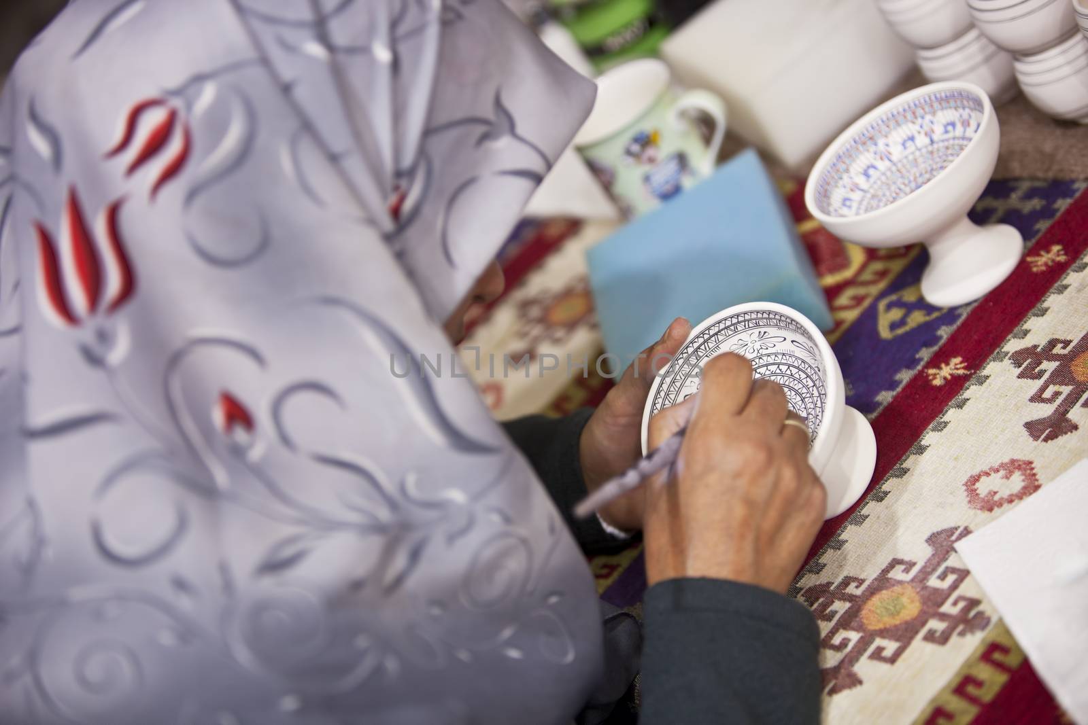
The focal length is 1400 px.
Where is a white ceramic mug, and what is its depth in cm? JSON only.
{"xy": [649, 136], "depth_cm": 97.5}
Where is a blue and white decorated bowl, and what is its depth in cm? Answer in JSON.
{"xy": [908, 165], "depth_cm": 78.4}
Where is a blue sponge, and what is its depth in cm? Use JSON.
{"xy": [703, 260], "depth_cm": 90.1}
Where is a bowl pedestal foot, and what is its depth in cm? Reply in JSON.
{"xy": [850, 463], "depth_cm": 71.6}
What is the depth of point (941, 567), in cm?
66.0
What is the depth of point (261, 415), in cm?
60.6
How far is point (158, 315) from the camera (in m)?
0.607
